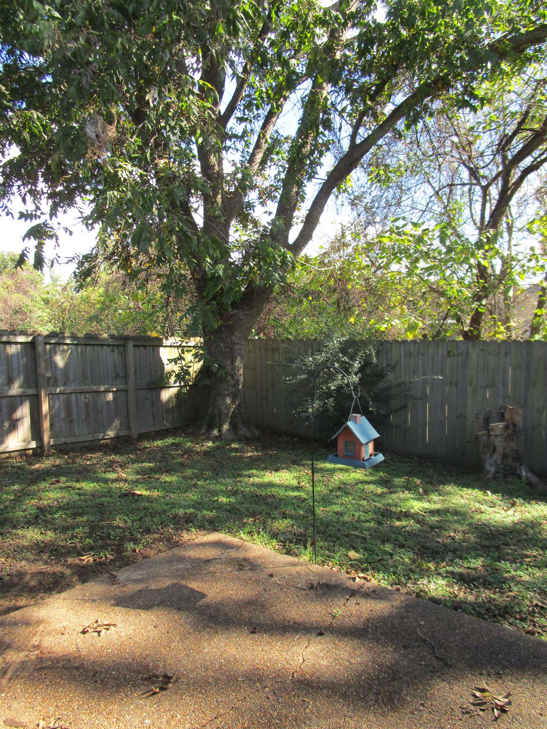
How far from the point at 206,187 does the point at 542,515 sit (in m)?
5.65

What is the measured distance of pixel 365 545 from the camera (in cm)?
408

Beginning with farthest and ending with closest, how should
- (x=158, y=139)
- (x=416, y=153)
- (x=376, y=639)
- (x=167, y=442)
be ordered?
(x=416, y=153) > (x=167, y=442) > (x=158, y=139) > (x=376, y=639)

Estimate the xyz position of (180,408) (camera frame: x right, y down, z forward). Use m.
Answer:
(-1.87, 0.90, 9.55)

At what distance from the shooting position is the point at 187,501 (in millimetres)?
5223

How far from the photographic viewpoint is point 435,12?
7105mm

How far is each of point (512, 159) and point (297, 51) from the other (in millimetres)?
4690

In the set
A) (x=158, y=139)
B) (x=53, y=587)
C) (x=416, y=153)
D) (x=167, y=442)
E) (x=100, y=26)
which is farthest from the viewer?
(x=416, y=153)

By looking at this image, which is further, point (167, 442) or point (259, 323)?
point (259, 323)

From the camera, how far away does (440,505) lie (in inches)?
203

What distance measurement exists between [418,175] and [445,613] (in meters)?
9.93

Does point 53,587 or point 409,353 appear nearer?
point 53,587

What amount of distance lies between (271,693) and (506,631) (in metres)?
1.53

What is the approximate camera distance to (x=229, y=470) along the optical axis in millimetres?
6477

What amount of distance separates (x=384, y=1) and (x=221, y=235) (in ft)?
15.5

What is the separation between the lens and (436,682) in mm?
2412

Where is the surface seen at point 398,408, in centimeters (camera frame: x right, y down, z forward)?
(195, 69, 739)

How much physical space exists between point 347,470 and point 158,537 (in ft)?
10.4

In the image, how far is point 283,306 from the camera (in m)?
12.7

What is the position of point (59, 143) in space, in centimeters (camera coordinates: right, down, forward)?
(-253, -261, 557)

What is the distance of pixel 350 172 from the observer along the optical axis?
8.56 m

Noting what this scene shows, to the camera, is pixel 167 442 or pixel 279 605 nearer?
pixel 279 605

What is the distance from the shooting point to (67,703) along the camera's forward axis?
88.4 inches
